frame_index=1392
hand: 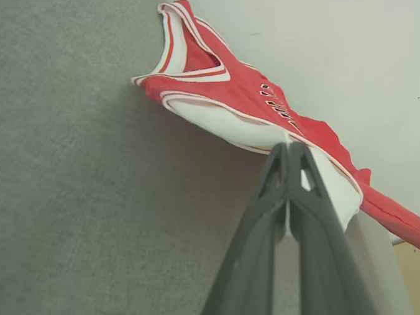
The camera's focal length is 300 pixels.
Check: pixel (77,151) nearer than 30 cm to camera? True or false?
True
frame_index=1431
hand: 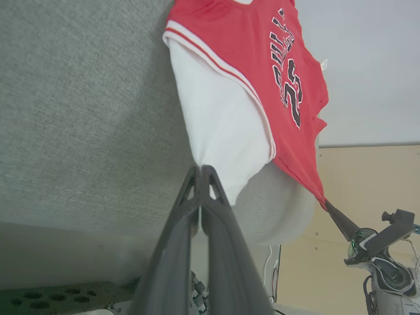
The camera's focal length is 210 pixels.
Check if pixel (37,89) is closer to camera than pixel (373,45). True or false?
True
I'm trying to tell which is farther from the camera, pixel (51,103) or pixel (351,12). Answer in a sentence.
I'd go with pixel (351,12).
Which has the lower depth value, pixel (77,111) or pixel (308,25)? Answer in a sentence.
That's pixel (77,111).
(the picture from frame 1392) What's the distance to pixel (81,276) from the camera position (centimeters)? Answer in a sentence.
It's 18 cm away.
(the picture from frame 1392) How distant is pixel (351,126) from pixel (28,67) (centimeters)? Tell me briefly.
~67 cm
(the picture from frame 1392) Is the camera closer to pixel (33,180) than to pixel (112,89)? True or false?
True
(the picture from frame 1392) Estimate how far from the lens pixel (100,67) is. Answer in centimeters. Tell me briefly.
Around 26 cm.
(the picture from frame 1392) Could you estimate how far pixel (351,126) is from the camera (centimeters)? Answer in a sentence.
I'd estimate 69 cm.
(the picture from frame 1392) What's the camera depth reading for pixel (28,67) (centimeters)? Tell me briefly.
21 cm, roughly.
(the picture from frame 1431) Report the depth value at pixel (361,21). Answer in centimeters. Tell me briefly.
About 64 cm.
